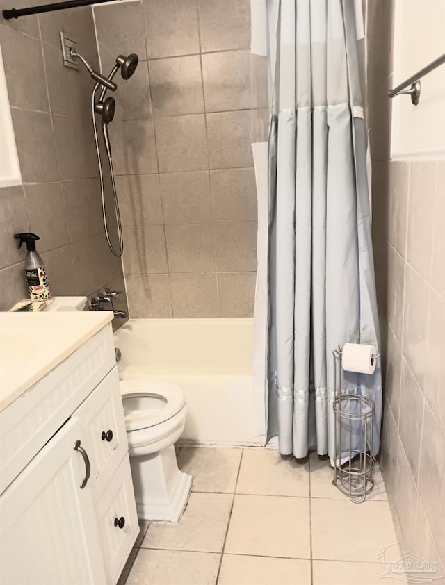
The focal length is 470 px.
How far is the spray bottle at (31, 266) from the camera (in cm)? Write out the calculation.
Edge pixels: (25, 232), (43, 300)
Physical size ≈ 25.9 cm
Size in the image = sqrt((43 - 25)^2 + (300 - 232)^2) = 70 px
Distance from the camera = focal length * physical size / size in the image = 470 * 25.9 / 70 = 173.9 cm
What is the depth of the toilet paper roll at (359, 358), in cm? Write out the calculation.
Edge pixels: (341, 357), (378, 357)
Physical size ≈ 12.6 cm
Size in the image = 378 - 341 = 37 px
Distance from the camera = focal length * physical size / size in the image = 470 * 12.6 / 37 = 160.1 cm
